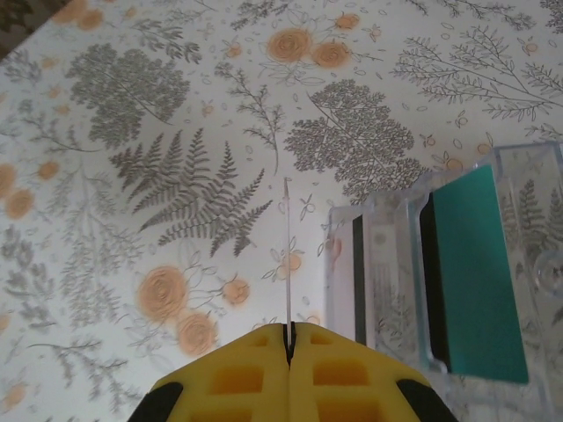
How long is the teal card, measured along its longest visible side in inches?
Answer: It measures roughly 3.3 in.
